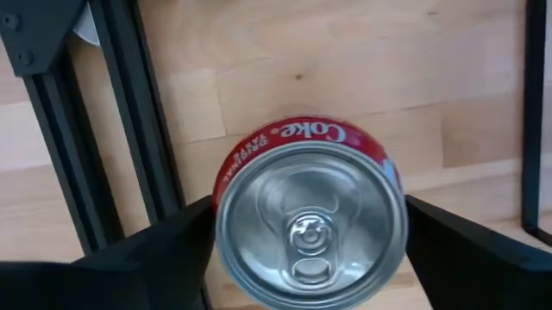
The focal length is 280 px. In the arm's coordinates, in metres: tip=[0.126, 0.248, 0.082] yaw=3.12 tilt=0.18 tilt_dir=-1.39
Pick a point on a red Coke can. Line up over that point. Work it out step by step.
Red Coke can: at (308, 219)
Spot straight below the gripper: (304, 206)
Error right in the image ≈ 0.000 m
Error up in the image ≈ 0.008 m, after correcting for the viewing angle (in raw pixels, the point is below the landing spot)
Image right, in the arm's axes = (cos(yaw), sin(yaw)) = (cos(3.12), sin(3.12)) = (-1.000, 0.022)
Image up, in the arm's axes = (-sin(yaw), cos(yaw)) = (-0.022, -1.000)
Move = error right · image right + error up · image up = 0.000 · (-1.000, 0.022) + 0.008 · (-0.022, -1.000) = (0.000, -0.008) m
Target = tip + move = (0.126, 0.248) + (0.000, -0.008) = (0.126, 0.240) m
Distance to move = √(0.000² + (-0.008)²) = 0.008 m
Lined up before the move (within 0.02 m)? 0.008 < 0.02, so yes
